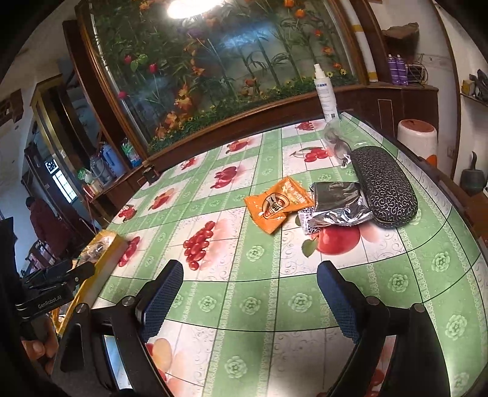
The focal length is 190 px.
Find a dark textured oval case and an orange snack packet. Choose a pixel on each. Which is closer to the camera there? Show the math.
Dark textured oval case: at (389, 192), depth ~ 15.8 cm
Orange snack packet: at (268, 208), depth ~ 24.6 cm
Depths: 15.8 < 24.6
Closer to the camera: dark textured oval case
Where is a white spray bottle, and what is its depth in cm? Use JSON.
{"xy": [324, 87], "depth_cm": 38.2}
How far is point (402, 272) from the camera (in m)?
0.129
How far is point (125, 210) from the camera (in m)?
0.562
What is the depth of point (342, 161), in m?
0.298
